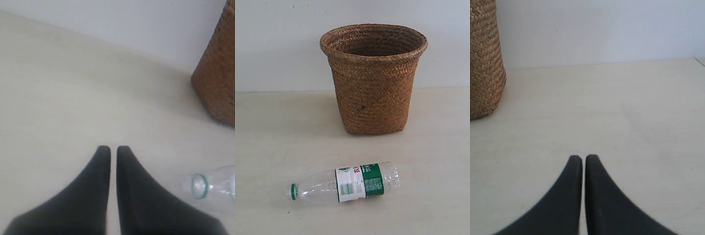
Between point column 471, row 49 and point column 689, row 100, the greater distance from the camera belongs to point column 689, row 100.
The distance from the camera to point column 512, row 38 comes out to 24.1 inches.
The estimated depth of point column 495, row 113 from the camera is 19.4 inches.
The distance from the camera to point column 697, row 83 comes out to 22.4 inches.
In this image, the depth of point column 692, row 54 is roughly 27.1 inches.
The camera sees point column 693, row 47 at a depth of 26.5 inches.
Between point column 495, row 113 and point column 512, row 38, the distance is 9.0 inches.
